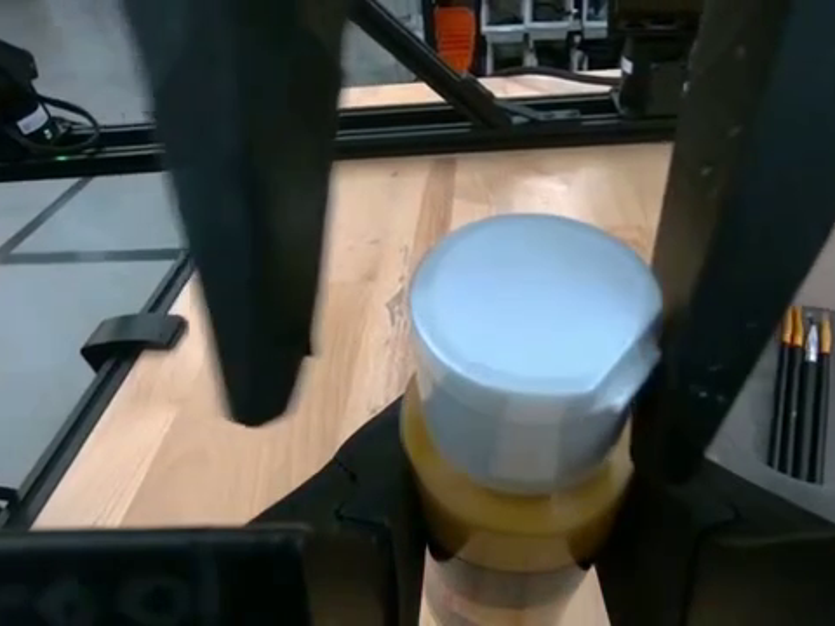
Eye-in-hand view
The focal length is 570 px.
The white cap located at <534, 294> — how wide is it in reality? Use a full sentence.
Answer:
Edge to edge, the white cap located at <534, 294> spans 2.6 cm.
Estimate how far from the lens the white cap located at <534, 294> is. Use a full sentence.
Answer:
The white cap located at <534, 294> has a depth from the camera of 6.3 cm.
